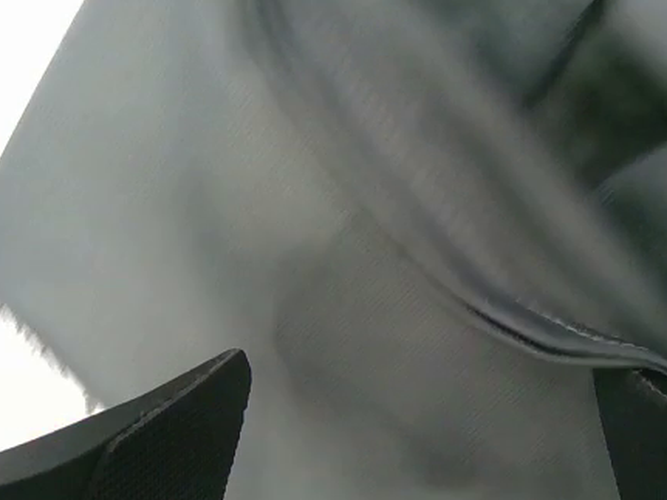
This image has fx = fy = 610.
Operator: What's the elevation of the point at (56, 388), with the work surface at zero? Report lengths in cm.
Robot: 0.0
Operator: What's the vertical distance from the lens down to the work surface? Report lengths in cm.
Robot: 14.7
